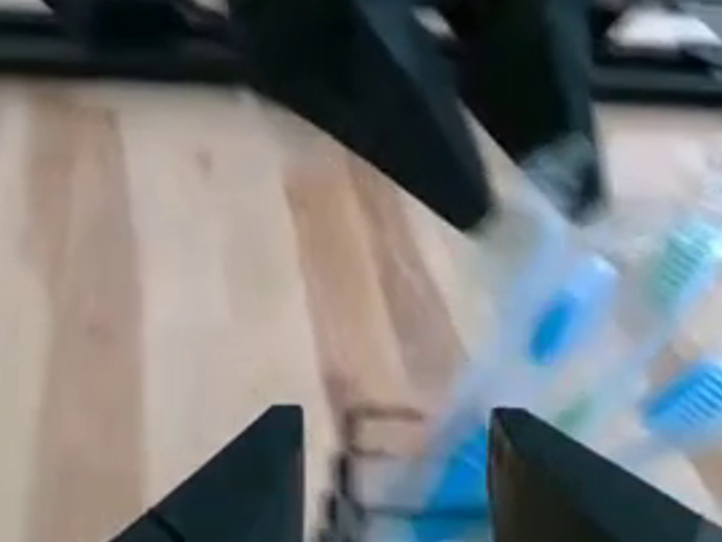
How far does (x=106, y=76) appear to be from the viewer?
2.007 ft

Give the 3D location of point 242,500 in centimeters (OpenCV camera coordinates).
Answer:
(-1.1, 2.0, 7.7)

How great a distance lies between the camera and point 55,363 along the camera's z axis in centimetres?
41.0

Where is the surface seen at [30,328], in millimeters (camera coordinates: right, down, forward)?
(-164, 29, 424)

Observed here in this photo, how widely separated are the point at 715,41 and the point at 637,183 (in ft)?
0.815

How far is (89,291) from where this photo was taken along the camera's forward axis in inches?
17.75

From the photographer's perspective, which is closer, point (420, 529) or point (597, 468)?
point (597, 468)

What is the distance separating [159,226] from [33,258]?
0.074 m

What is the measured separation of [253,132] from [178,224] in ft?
0.374

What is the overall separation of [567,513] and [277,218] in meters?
0.455

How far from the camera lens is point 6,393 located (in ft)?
1.284

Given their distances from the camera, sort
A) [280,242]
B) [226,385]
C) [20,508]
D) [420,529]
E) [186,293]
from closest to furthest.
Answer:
[420,529] → [20,508] → [226,385] → [186,293] → [280,242]

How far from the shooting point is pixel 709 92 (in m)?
0.723

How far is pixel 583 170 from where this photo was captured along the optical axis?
0.219 m

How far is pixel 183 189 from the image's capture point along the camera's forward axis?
53.1cm

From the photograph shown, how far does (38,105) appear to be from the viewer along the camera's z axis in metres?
0.574

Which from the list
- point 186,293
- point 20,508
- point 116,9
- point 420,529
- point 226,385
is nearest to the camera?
point 116,9

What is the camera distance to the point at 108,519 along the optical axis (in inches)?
13.86

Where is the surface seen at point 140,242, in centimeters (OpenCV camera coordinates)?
(-12.5, -1.6, 48.7)

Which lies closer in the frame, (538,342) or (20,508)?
(538,342)

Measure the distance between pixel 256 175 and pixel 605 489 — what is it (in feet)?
1.602

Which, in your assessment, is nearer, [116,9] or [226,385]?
[116,9]

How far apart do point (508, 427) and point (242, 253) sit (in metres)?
0.407
